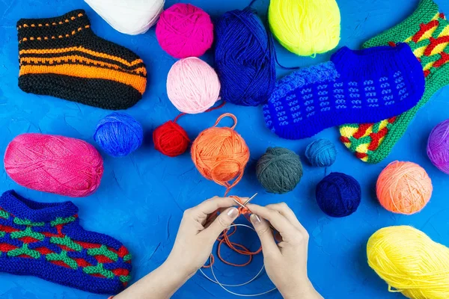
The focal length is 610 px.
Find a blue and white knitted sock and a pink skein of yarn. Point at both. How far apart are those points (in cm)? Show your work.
Blue and white knitted sock: at (346, 91), depth ≈ 90.2 cm
Pink skein of yarn: at (54, 164), depth ≈ 84.7 cm
Gap in the image plane ≈ 43.2 cm
Depth gap = 90.2 − 84.7 = 5.5 cm
Total distance = √(gap in the image plane² + depth gap²) = √(43.2² + 5.5²) = 43.5 cm
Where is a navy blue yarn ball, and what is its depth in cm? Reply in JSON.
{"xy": [244, 58], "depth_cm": 84.6}
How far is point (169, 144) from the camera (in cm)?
86.1
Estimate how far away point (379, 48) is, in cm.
89.8
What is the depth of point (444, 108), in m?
0.91
